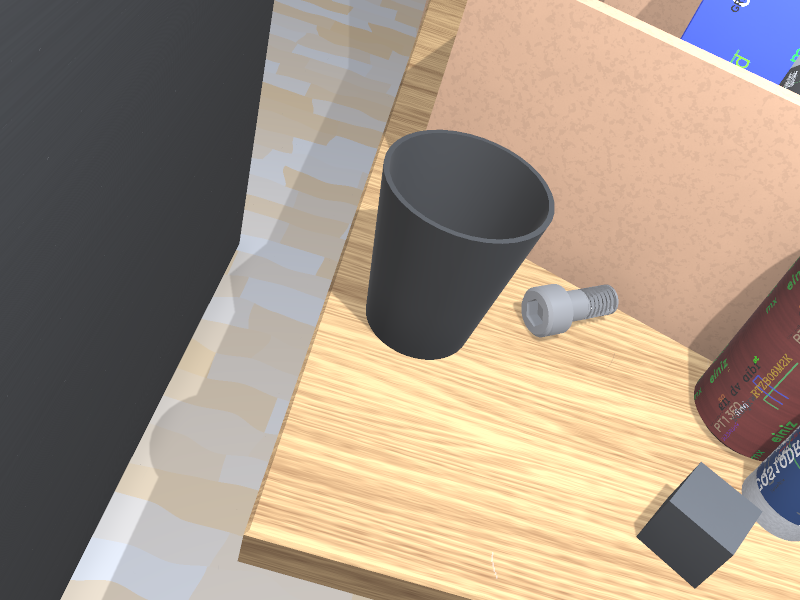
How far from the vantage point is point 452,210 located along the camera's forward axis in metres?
0.46

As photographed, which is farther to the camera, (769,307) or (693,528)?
(769,307)

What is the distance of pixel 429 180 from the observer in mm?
447

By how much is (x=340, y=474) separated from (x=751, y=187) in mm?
274

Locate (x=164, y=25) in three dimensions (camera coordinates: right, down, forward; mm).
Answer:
(-213, -248, 716)

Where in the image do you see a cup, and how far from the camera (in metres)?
[437,262], 0.387 metres

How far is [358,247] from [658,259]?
0.19 meters

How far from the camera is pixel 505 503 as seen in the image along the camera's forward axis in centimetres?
39.8

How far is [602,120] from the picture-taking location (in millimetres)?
460

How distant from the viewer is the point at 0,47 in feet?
1.50

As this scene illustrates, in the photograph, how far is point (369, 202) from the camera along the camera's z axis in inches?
21.28

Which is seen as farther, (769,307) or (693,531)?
(769,307)

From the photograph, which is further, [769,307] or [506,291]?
[506,291]

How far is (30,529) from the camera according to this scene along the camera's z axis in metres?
0.77

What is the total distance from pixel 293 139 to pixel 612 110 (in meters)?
1.35

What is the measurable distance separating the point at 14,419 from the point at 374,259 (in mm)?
388

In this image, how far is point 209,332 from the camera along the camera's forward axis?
1301mm

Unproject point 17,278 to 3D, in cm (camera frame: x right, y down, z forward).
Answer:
(-27.6, -1.5, 57.1)
